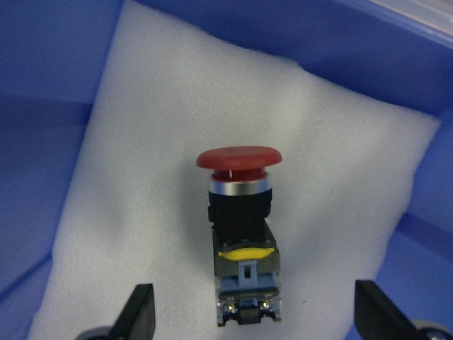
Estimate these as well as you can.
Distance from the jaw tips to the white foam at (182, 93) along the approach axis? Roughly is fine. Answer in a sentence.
Projected onto the approach axis, the distance from the fingertips to the white foam at (182, 93) comes to 0.02 meters.
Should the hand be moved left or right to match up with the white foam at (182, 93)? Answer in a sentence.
To line up with the white foam at (182, 93), the gripper must shift left.
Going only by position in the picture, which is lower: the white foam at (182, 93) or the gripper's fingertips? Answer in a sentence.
The gripper's fingertips are lower in the picture.
